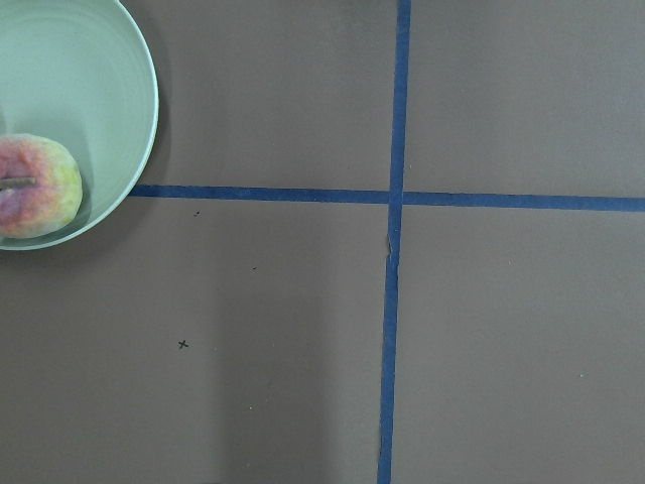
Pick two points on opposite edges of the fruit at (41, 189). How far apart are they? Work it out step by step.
Actual size ≈ 7.1 cm
Opposite edges: (41, 137), (41, 235)
Size in pixels = 235 - 137 = 98 px
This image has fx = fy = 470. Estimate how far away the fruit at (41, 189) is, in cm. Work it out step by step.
Depth = focal length · actual size / size in pixels = 470 · 7.1 / 98 = 34.1 cm
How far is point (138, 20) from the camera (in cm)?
38.5
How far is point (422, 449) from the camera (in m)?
0.361
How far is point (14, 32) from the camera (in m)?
0.389
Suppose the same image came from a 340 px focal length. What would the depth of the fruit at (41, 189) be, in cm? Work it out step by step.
Depth = focal length · actual size / size in pixels = 340 · 7.1 / 98 = 24.6 cm
